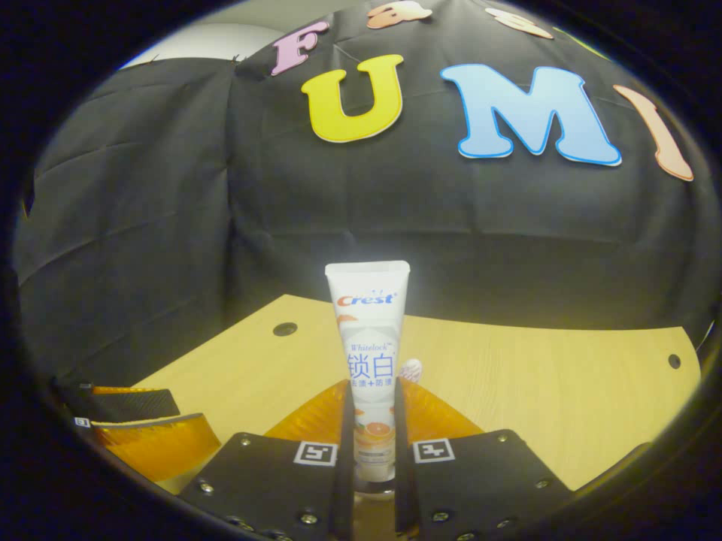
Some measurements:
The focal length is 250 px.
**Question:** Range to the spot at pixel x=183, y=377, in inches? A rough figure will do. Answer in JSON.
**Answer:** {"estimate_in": 12}

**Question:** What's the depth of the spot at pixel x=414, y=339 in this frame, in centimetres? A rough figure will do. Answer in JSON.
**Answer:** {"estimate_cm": 40}

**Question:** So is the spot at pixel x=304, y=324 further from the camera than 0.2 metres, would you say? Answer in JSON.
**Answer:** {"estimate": true}

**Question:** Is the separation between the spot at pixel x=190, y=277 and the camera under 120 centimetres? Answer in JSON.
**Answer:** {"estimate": true}

